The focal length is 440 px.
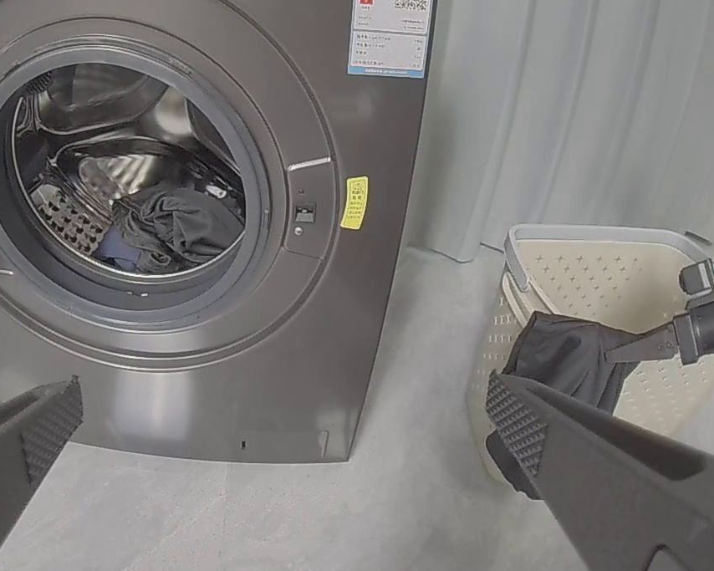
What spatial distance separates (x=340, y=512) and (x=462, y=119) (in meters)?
0.867

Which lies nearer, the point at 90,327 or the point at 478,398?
the point at 90,327

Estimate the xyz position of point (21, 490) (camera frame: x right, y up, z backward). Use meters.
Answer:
(-0.066, -0.048, -0.073)

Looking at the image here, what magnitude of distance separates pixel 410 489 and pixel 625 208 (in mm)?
1063

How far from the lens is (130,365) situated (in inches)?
20.47

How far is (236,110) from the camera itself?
1.136 feet

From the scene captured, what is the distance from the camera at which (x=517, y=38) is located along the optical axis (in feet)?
2.796

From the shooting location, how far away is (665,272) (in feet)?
2.467

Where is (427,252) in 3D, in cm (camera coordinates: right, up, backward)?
(20.2, 8.9, -125.7)

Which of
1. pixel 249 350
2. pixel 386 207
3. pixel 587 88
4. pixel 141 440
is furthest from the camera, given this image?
pixel 587 88

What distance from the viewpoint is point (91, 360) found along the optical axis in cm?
50.5

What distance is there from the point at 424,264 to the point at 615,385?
2.430ft

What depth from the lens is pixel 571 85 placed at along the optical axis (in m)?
0.945

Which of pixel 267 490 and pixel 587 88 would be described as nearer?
pixel 267 490

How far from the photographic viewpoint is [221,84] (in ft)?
1.081

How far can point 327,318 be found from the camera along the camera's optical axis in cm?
50.2

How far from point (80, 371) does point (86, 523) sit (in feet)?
0.819

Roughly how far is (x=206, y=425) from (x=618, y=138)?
1.181 m

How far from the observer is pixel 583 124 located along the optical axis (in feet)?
3.526

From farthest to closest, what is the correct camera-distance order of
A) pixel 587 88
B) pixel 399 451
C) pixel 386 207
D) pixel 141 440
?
pixel 587 88
pixel 399 451
pixel 141 440
pixel 386 207

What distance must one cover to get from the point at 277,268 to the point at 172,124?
348 mm

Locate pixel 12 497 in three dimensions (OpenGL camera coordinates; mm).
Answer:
(-65, -48, -70)

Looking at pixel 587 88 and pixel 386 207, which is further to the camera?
pixel 587 88
